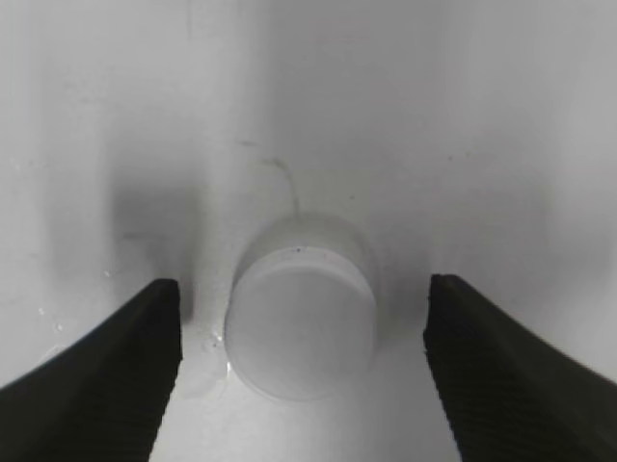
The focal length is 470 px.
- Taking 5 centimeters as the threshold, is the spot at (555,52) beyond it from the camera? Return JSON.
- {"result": true}
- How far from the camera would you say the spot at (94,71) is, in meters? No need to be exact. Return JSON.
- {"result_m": 0.11}
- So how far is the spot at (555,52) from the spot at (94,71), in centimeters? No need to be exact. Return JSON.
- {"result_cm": 11}
